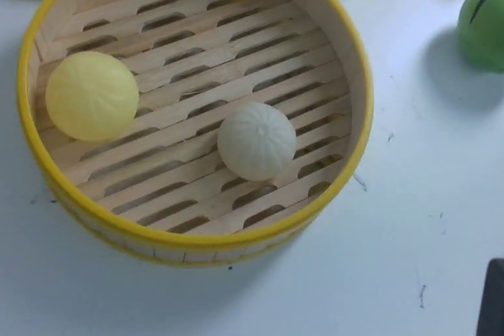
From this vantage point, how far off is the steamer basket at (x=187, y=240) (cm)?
33.0 centimetres.

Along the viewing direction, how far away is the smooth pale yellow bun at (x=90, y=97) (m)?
0.351 metres.

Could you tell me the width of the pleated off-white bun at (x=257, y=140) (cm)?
5.1 centimetres.

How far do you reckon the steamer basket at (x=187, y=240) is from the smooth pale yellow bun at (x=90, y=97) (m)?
0.105 metres.

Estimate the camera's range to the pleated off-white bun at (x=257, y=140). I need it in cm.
36.8 centimetres.

